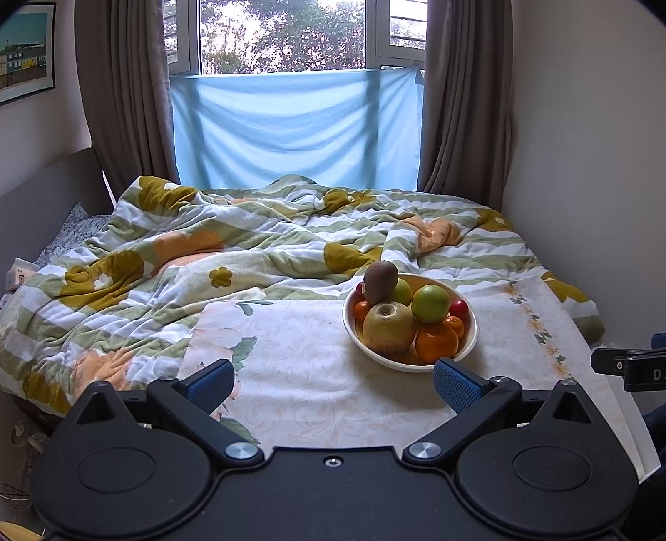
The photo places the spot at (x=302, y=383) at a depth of 37.0 centimeters.
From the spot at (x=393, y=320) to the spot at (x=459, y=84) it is 127.7 centimeters.
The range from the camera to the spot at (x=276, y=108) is 131.1 centimeters.
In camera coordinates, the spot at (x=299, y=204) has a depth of 115.8 centimeters.
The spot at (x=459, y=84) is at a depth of 107.2 centimeters.
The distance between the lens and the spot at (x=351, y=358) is 40.3 centimeters.
